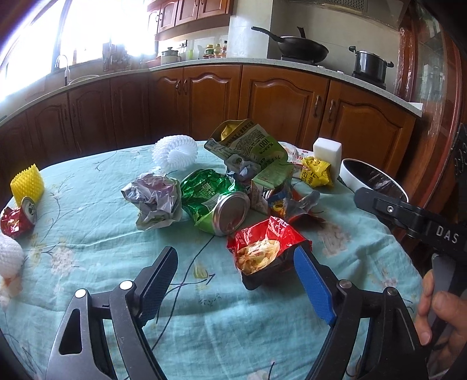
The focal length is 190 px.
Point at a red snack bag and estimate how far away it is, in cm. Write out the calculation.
Location: (263, 248)
Edge pixels: (235, 266), (296, 231)
Size in pixels = √((296 - 235)² + (266 - 231)²) = 70 px
Actual size ≈ 5.6 cm
Depth = focal length · actual size / size in pixels = 190 · 5.6 / 70 = 15.2 cm
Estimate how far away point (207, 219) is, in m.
0.19
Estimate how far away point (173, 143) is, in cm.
28.6
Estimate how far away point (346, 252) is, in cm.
18.8
